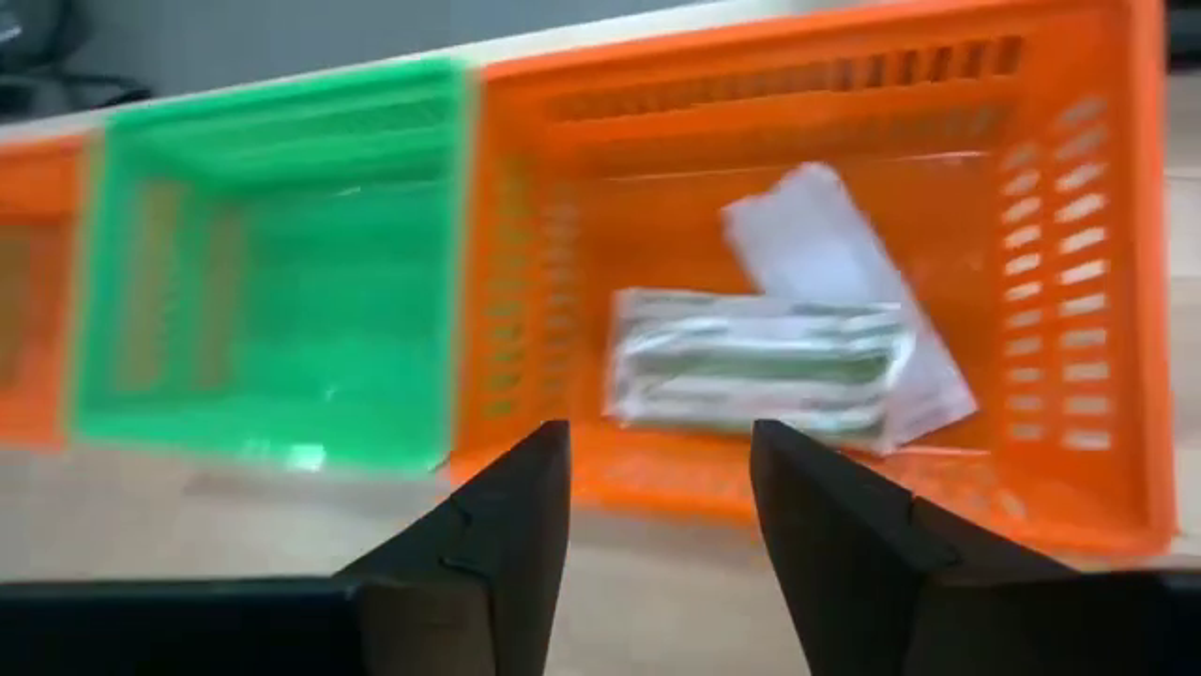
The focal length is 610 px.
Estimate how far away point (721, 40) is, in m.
0.14
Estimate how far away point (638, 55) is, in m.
0.15
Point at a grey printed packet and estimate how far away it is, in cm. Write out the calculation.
Location: (723, 359)
Endpoints: (610, 349), (896, 380)
Span in the image = sqrt((896 - 610)^2 + (380 - 349)^2) = 288 px
Actual span ≈ 8.4 cm
Depth = focal length * actual span / span in the image = 610 * 8.4 / 288 = 17.8 cm
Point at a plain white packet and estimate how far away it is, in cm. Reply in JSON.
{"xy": [802, 237], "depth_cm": 17.7}
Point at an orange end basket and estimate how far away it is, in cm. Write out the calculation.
Location: (40, 166)
Endpoints: (42, 141), (42, 449)
Span in the image = 449 - 141 = 308 px
Actual span ≈ 11.8 cm
Depth = focal length * actual span / span in the image = 610 * 11.8 / 308 = 23.4 cm
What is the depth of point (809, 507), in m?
0.08
